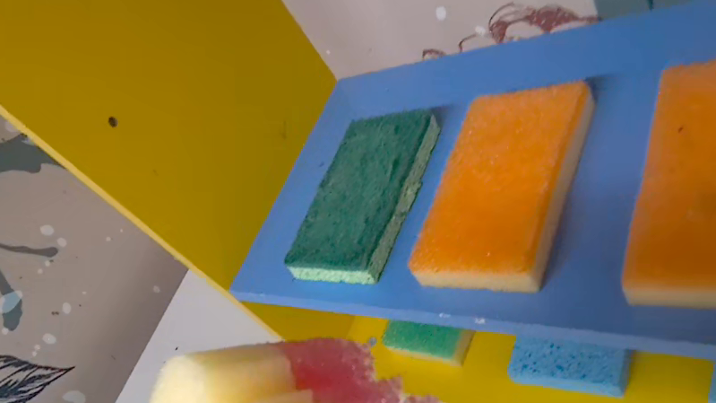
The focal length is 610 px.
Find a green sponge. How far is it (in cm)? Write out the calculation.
Position in the image: (369, 185)
Edge pixels: (326, 281), (405, 112)
Apparent span = √((405 − 326)² + (281 − 112)²) = 187 px
Actual span ≈ 12.1 cm
Distance = focal length × actual span ÷ apparent span = 610 × 12.1 ÷ 187 = 39.5 cm
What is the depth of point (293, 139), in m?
0.484
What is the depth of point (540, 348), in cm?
41.5
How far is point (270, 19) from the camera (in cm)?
45.9
